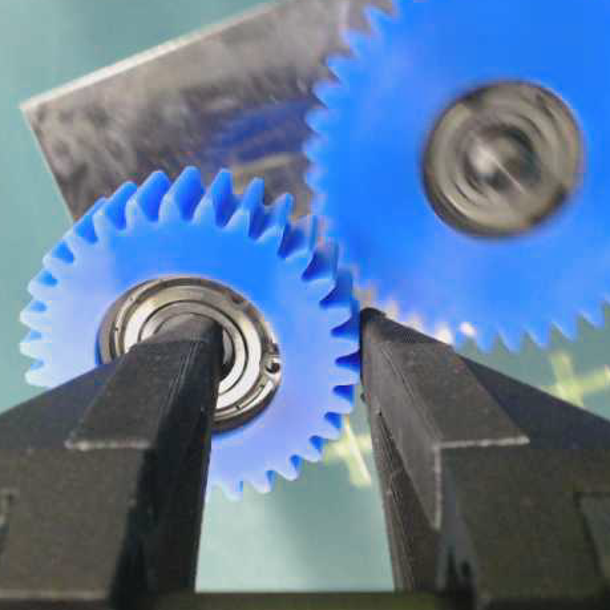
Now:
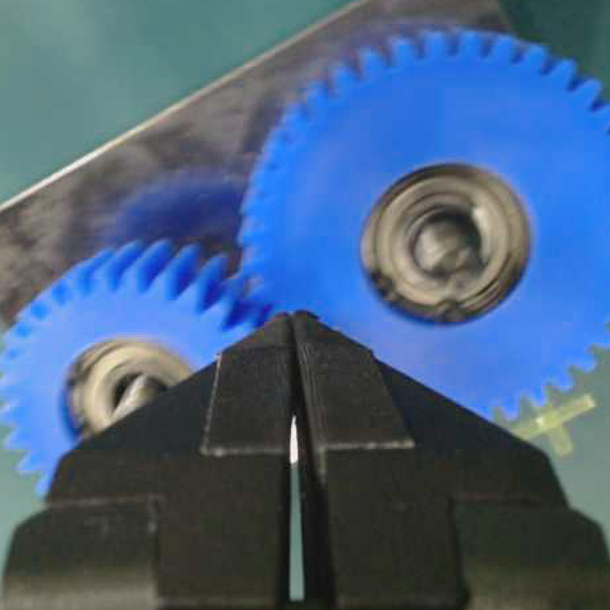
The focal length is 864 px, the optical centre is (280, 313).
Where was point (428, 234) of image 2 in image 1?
[486, 149]
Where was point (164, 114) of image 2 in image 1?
[254, 19]
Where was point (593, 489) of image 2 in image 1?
hidden
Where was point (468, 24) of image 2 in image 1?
out of view
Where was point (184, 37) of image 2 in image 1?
out of view
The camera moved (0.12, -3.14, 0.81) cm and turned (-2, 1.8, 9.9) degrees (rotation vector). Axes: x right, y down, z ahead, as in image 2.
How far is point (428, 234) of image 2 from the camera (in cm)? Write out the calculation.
Match in image 1: (486, 149)
Lens distortion: small
Corrected for the turn = (486, 149) rotated by (2, -1.8, -9.9) degrees = (425, 88)
Parallax in y = 88 - 234 = -146 px
Pixels from centre = 88 - 313 = -225 px
Depth = (focal length * move down - pixels from centre * move ahead) / parallax = (864 * (-3.14) - (-225) * 0.81) / (-146) = (-2712.96 - (-182.25)) / (-146) = -2530.71 / (-146) = 17.3 cm
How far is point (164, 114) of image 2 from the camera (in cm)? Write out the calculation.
Match in image 1: (254, 19)
Lens distortion: small
Corrected for the turn = (254, 19) rotated by (2, -1.8, -9.9) degrees = (173, -4)
Parallax in y = -4 - 114 = -118 px
Pixels from centre = -4 - 313 = -317 px
Depth = (focal length * move down - pixels from centre * move ahead) / parallax = (864 * (-3.14) - (-317) * 0.81) / (-118) = (-2712.96 - (-256.77)) / (-118) = -2456.19 / (-118) = 20.8 cm
